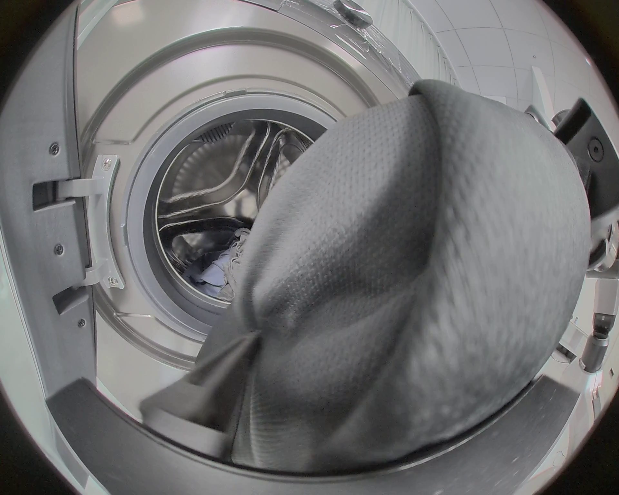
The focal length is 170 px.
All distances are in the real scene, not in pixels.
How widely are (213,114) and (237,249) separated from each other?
0.25 metres

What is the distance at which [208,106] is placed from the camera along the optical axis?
10.1 cm

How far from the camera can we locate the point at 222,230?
0.41m

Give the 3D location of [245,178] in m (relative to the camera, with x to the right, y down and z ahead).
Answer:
(-0.153, -0.169, 0.380)

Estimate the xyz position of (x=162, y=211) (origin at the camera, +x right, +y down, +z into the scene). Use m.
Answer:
(-0.353, -0.086, 0.322)

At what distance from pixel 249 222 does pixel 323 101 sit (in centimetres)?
35.4

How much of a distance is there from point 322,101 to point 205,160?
32.2 cm

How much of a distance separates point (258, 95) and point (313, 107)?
6.0 centimetres

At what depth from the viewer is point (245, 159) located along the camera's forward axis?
0.37 m

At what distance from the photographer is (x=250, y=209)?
0.42 metres

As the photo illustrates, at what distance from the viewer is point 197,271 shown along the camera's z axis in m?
0.34

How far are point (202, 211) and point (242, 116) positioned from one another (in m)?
0.31

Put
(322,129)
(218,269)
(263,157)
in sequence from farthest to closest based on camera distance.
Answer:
(263,157) > (218,269) > (322,129)

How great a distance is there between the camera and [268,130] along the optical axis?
374 millimetres

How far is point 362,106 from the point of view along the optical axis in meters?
0.17

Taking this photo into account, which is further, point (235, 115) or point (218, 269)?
point (218, 269)

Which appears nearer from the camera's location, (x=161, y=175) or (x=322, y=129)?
(x=161, y=175)

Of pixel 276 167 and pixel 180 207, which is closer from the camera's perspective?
pixel 180 207

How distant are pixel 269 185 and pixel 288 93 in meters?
0.32

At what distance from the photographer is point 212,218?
388 millimetres

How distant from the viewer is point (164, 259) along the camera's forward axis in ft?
0.59

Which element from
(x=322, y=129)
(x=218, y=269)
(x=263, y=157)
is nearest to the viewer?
(x=322, y=129)

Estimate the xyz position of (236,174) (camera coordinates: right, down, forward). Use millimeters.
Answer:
(-175, -176, 370)
